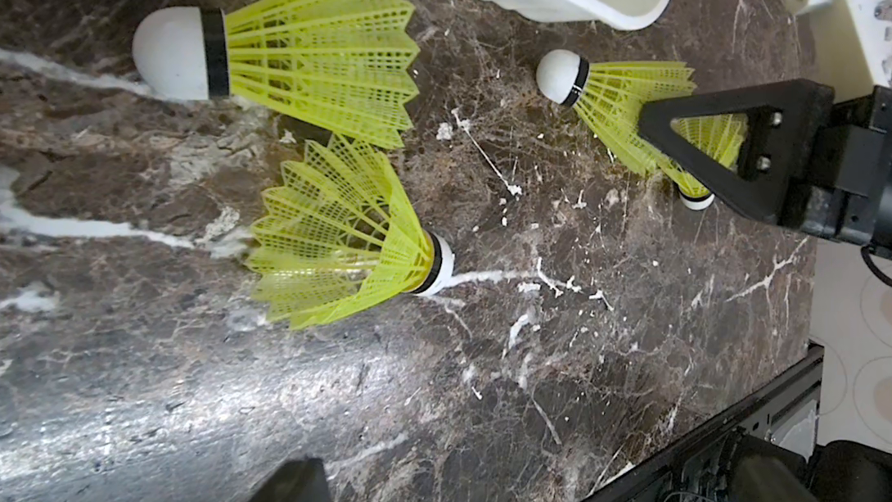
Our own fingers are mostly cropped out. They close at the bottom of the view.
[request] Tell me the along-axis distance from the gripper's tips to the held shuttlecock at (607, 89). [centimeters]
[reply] approximately 21.2 cm
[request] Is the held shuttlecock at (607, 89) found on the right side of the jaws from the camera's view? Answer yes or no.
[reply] yes
